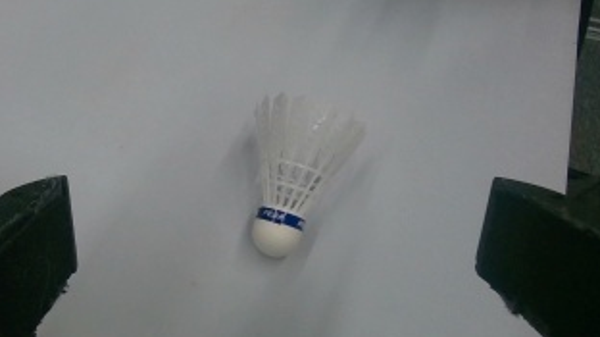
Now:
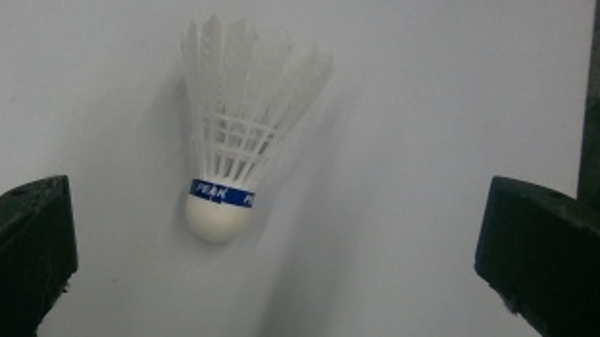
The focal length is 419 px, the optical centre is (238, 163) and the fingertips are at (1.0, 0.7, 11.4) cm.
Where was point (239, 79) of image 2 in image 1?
[298, 135]
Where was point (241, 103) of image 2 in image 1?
[298, 151]
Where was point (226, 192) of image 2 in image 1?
[285, 216]
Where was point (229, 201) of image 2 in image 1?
[287, 222]
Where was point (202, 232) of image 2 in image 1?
[264, 246]
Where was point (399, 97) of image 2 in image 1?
[417, 156]
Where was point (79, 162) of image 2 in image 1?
[167, 194]
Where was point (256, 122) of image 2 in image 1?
[309, 166]
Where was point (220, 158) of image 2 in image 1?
[280, 192]
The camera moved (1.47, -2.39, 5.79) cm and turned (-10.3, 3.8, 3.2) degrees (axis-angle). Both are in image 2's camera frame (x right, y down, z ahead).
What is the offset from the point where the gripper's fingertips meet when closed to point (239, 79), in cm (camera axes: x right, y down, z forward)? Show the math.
Match in image 1: (298, 135)
Lens distortion: small
Without the rotation = (298, 135) rotated by (10.3, -3.8, -3.2) degrees = (267, 55)
Shift in x = 267 - 239 = 28 px
Pixels from centre = 267 - 238 = 29 px
Depth = (focal length * move right - pixels from centre * move ahead) / shift = (419 * 1.47 - 29 * 5.79) / 28 = (615.93 - 167.91) / 28 = 448.02 / 28 = 16.0 cm
Right of the camera = (x - centre x) * depth / focal length = (239 - 238) * 16.0 / 419 = 0.0 cm
Down from the camera = (y - centre y) * depth / focal length = (79 - 163) * 16.0 / 419 = -3.2 cm
Offset = (right, down, depth) - fingertips = (0.0, -3.2, 16.0) - (1.0, 0.7, 11.4) = (-1.0, -3.9, 4.6) cm
Between the fingers? no
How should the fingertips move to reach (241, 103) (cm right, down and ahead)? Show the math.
Match in image 1: (298, 151)
Lens distortion: small
Without the rotation = (298, 151) rotated by (10.3, -3.8, -3.2) degrees = (268, 72)
Shift in y = 72 - 103 = -31 px
Pixels from centre = 72 - 163 = -91 px
Depth = (focal length * move down - pixels from centre * move ahead) / shift = (419 * (-2.39) - (-91) * 5.79) / (-31) = (-1001.41 - (-526.89)) / (-31) = -474.52 / (-31) = 15.3 cm
Right of the camera = (x - centre x) * depth / focal length = (241 - 238) * 15.3 / 419 = 0.1 cm
Down from the camera = (y - centre y) * depth / focal length = (103 - 163) * 15.3 / 419 = -2.2 cm
Offset = (right, down, depth) - fingertips = (0.1, -2.2, 15.3) - (1.0, 0.7, 11.4) = (-0.9, -2.9, 3.9) cm
Between the fingers? no
